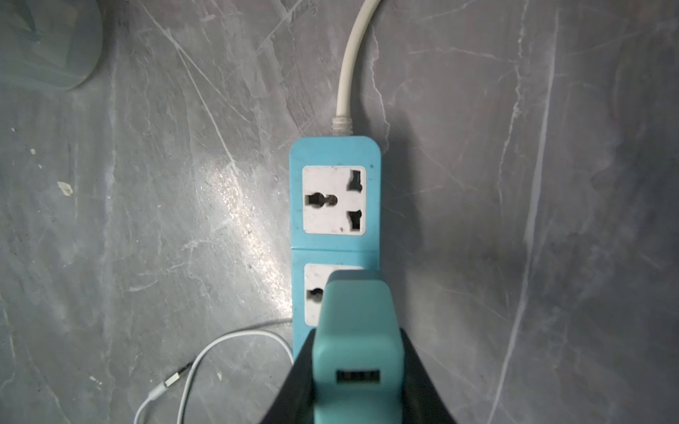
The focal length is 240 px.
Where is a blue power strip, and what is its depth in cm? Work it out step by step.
Location: (324, 249)
Edges: (291, 247), (379, 245)
Span in the image = √((379 - 291)² + (247 - 245)²) = 88 px
Real span ≈ 4.7 cm
Distance = focal length · real span / span in the image = 240 · 4.7 / 88 = 12.8 cm
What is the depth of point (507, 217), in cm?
14.6
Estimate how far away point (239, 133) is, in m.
0.161
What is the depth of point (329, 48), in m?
0.148
